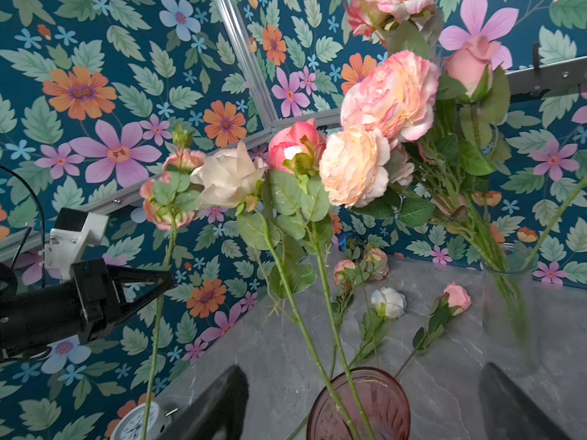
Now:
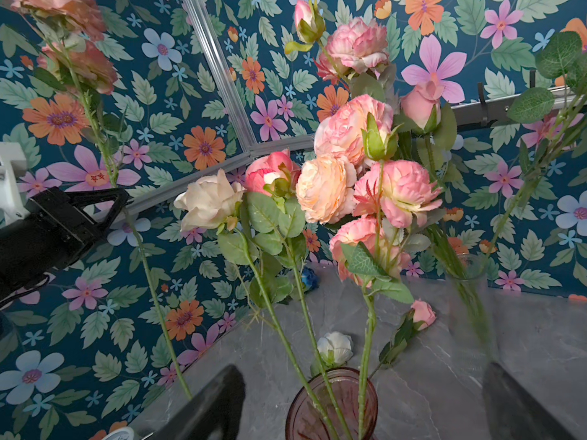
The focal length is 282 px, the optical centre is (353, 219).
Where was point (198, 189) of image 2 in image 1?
[216, 163]
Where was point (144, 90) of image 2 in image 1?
[162, 62]
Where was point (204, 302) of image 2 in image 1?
[226, 281]
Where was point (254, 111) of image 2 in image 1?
[275, 84]
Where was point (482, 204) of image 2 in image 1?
[524, 187]
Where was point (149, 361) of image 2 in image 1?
[174, 337]
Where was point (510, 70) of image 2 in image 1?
[572, 28]
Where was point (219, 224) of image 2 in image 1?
[238, 203]
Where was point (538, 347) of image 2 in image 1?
[584, 349]
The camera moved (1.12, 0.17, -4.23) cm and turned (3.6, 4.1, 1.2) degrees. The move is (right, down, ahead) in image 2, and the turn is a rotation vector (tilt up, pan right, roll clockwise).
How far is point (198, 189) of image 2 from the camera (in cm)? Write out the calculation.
In image 1: (216, 163)
Lens distortion: small
Corrected for the turn = (216, 163) rotated by (-3.6, -4.1, -1.2) degrees = (191, 183)
Disparity in x = 191 - 198 = -7 px, too small to triangulate
Estimated depth ~ 31.0 cm
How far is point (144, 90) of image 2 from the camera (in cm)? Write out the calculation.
In image 1: (162, 62)
Lens distortion: small, but non-square pixels can throw off triangulation
Estimated depth ~ 67.9 cm
